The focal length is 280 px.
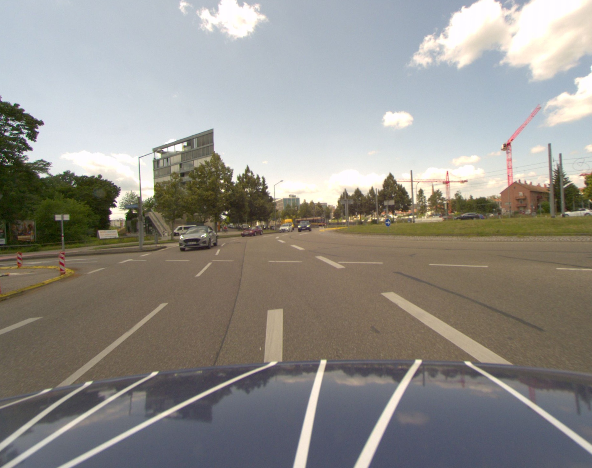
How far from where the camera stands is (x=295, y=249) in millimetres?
15407

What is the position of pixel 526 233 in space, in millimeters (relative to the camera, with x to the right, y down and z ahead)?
(11848, -42, 13260)

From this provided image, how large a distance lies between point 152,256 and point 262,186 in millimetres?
37578

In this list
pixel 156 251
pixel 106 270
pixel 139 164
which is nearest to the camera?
pixel 106 270

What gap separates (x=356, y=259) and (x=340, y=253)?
217cm

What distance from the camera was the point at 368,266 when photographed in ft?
28.8

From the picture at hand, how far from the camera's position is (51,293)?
886 centimetres

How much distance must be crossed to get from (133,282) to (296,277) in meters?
5.39

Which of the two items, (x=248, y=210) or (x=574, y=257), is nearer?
(x=574, y=257)

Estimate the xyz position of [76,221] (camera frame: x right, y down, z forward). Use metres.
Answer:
(-32.61, -1.94, 45.83)

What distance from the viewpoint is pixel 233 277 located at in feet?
29.8

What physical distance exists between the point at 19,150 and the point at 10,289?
29.0 meters

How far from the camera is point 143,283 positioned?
29.8 ft

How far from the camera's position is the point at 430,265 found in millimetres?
8328

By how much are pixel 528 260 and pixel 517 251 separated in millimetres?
1896

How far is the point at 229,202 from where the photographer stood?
44077mm

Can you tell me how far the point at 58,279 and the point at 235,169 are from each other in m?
36.9

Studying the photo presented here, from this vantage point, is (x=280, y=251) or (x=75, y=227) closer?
(x=280, y=251)

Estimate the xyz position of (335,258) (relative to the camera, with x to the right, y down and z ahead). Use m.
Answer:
(1.66, 0.97, 11.36)

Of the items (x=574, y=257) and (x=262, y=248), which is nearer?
(x=574, y=257)

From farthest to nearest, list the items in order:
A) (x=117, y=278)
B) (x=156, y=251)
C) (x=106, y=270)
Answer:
(x=156, y=251), (x=106, y=270), (x=117, y=278)

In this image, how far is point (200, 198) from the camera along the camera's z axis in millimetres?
42282

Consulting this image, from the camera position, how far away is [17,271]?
14.5 meters
